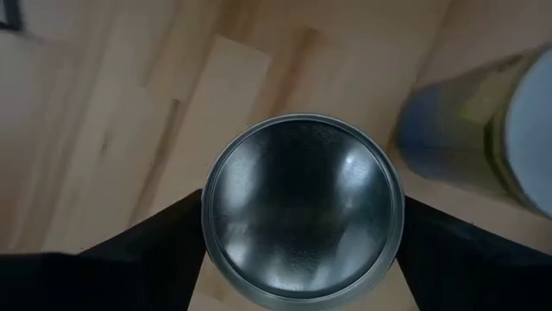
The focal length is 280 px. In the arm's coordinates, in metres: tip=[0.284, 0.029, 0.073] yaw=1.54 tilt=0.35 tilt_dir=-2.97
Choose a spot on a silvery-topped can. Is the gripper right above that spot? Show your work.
Silvery-topped can: at (303, 207)
Going straight down, the gripper lands at: (303, 206)
Error right in the picture: about 0.000 m
Error up in the picture: about 0.002 m
Picture right, in the arm's axes = (cos(yaw), sin(yaw)) = (cos(1.54), sin(1.54)) = (0.031, 1.000)
Picture up, in the arm's axes = (-sin(yaw), cos(yaw)) = (-1.000, 0.031)
Move = error right * picture right + error up * picture up = 0.000 * (0.031, 1.000) + 0.002 * (-1.000, 0.031) = (-0.002, 0.000) m
New position = tip + move = (0.284, 0.029) + (-0.002, 0.000) = (0.282, 0.029) m
Distance to move = sqrt((-0.002)^2 + 0.000^2) = 0.002 m
Lined up (within 0.02 m)? 0.002 < 0.02, so yes
